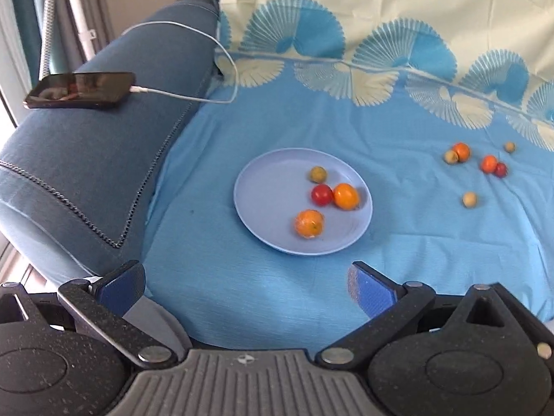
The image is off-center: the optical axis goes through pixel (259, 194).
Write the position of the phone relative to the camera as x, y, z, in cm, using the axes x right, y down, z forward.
(-25.9, -13.6, 36.5)

